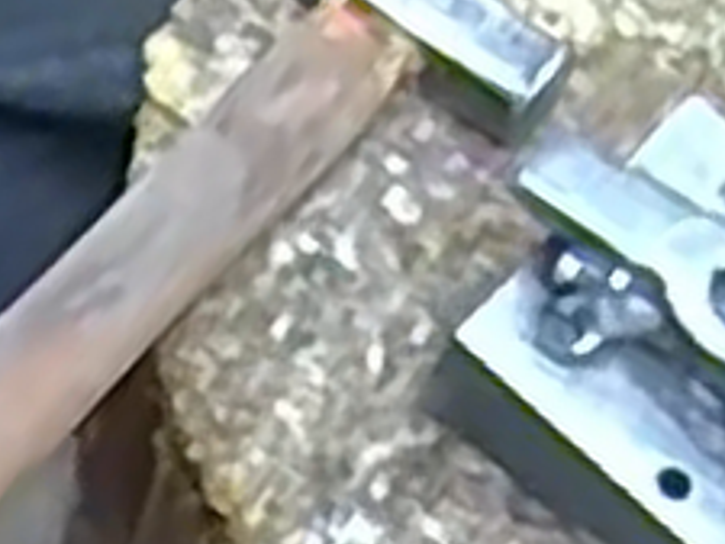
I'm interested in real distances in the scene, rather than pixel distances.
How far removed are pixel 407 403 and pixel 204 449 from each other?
44 millimetres

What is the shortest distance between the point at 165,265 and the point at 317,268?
0.040 metres

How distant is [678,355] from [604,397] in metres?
0.017

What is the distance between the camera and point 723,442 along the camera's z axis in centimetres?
42.8

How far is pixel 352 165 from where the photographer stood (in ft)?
1.578

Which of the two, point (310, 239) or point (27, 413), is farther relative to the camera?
point (310, 239)

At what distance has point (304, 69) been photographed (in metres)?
0.469

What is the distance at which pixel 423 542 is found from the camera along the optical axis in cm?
44.5

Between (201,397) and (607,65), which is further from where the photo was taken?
(607,65)

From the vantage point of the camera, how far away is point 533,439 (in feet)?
1.450

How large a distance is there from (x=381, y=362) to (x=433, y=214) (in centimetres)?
4.0

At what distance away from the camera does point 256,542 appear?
0.444m

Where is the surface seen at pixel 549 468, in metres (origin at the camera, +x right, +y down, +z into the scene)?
(0.038, 0.040, 0.442)

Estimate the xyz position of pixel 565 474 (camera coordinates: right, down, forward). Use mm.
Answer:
(41, 41, 439)

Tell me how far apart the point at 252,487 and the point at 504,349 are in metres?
0.062

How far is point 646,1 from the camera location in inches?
20.46

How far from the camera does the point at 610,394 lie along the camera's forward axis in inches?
16.82

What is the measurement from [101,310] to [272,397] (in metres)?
0.044

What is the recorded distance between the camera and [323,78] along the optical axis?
1.535 feet

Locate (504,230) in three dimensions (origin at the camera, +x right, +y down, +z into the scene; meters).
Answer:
(0.031, -0.009, 0.484)
